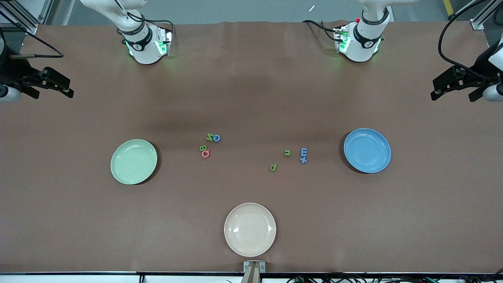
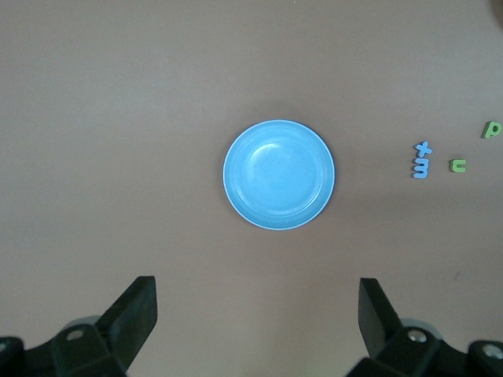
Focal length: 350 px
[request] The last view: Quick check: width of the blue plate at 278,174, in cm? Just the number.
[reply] 20.0
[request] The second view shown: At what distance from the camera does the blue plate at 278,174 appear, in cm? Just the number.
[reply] 63.6
